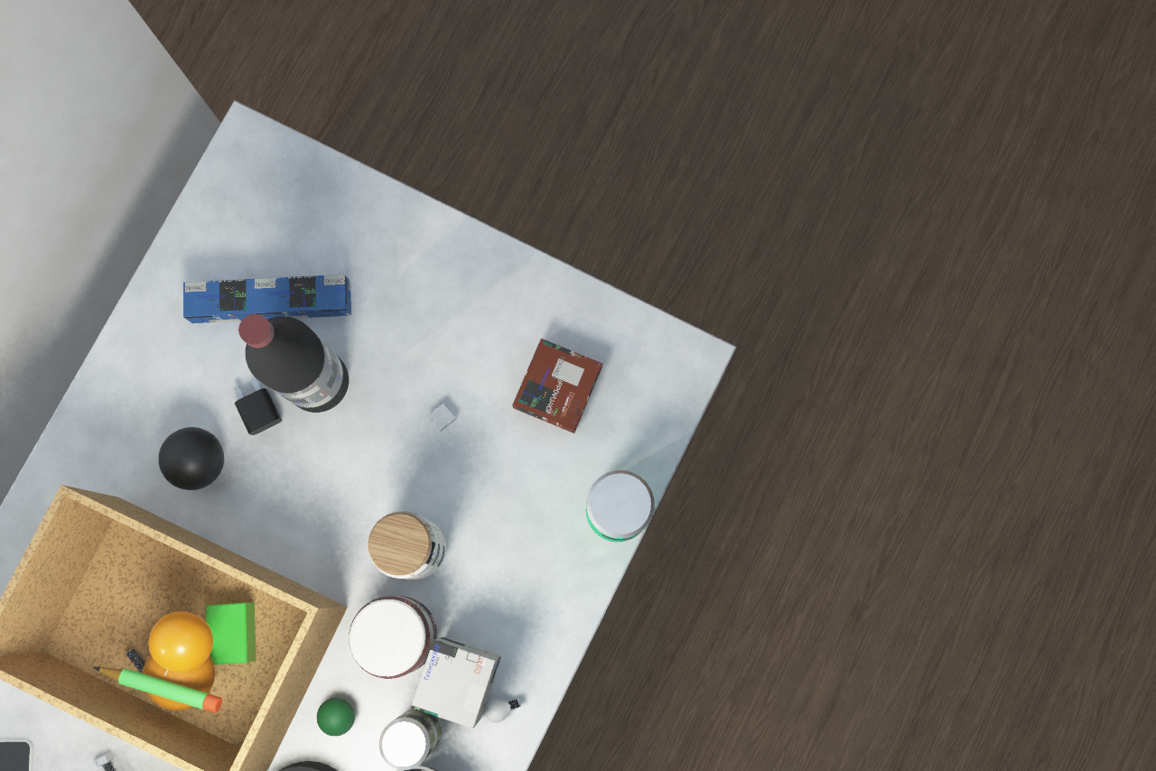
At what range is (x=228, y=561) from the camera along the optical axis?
136.7 cm

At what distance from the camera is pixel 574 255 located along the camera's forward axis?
2.177m

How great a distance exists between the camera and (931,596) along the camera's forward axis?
6.842 feet

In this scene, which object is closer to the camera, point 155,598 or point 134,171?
point 155,598

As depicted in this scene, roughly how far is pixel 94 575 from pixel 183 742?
9.69 inches

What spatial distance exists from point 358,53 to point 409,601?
1.174m

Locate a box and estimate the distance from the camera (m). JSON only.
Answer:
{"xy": [456, 682], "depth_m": 1.358}

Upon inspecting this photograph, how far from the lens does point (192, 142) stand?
174.8 cm

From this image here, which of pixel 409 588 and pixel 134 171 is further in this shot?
pixel 134 171

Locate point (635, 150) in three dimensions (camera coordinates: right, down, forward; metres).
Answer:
(0.098, -0.402, 2.207)

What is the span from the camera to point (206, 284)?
1511 mm

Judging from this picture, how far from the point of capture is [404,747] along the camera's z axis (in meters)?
1.333

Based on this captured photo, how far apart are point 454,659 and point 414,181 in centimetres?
106.1

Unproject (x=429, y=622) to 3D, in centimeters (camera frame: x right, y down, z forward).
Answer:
(-16.4, 26.2, 142.3)

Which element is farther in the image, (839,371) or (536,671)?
(839,371)

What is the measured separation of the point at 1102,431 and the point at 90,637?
1580 mm

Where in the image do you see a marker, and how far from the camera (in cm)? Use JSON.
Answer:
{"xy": [163, 688], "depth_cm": 134.8}

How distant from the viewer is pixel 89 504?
52.65 inches

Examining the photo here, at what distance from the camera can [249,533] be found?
1.502 meters
